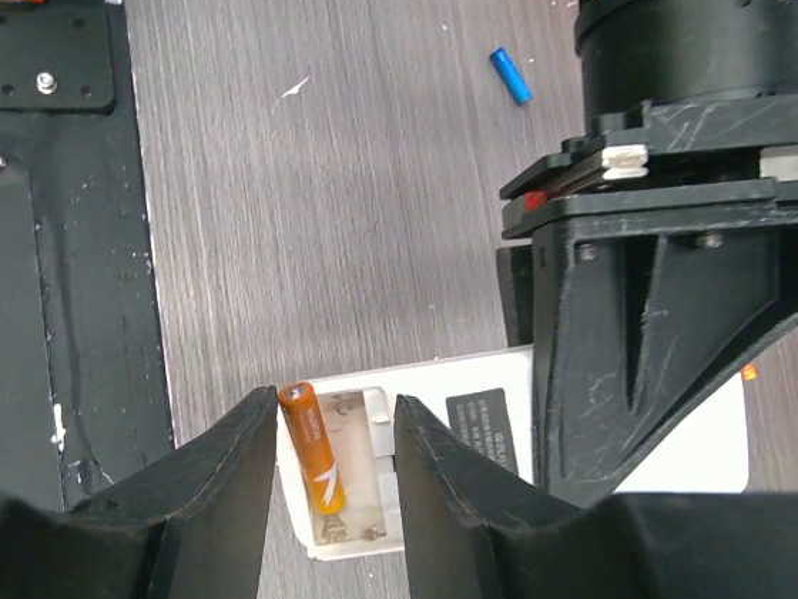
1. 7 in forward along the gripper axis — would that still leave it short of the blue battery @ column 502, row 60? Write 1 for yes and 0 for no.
1
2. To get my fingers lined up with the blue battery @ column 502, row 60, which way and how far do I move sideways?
5 in right.
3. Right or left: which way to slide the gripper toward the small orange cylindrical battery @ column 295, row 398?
Going by the photo, left.
